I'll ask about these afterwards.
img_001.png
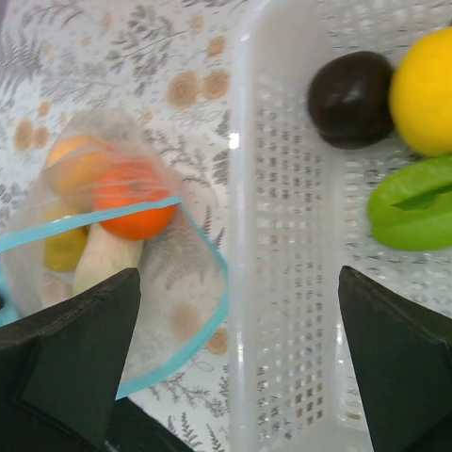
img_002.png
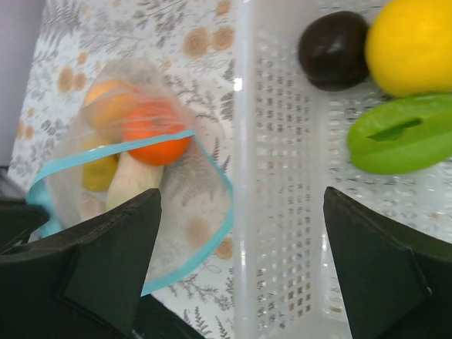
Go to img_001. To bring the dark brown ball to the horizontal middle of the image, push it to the left.
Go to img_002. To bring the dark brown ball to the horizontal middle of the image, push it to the left.
